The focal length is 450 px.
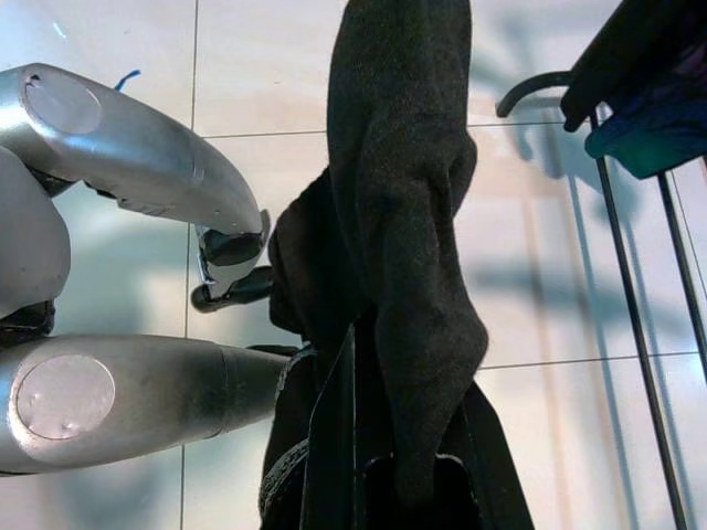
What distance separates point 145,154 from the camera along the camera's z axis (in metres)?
0.352

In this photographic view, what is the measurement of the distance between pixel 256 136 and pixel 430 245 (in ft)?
2.879

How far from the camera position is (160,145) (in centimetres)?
36.2

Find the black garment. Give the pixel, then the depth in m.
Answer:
[398,222], 0.070 m

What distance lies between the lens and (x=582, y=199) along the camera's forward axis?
2.794 ft

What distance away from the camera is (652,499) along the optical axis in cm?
73.3

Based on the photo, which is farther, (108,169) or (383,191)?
(108,169)

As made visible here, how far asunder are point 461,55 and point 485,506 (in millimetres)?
83

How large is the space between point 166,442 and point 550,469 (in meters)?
0.649

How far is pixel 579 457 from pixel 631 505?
0.355ft

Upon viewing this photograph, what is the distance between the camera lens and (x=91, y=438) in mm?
262

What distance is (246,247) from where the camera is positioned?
55.8 centimetres

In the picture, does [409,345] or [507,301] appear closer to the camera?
[409,345]

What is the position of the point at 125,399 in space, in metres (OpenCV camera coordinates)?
(-0.149, 0.092, 0.293)

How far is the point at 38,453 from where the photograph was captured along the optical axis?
266 mm

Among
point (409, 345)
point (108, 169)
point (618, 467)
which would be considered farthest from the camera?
point (618, 467)

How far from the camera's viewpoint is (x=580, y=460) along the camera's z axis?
740 mm

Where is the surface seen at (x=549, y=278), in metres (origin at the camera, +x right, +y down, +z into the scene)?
(0.361, 0.037, 0.820)
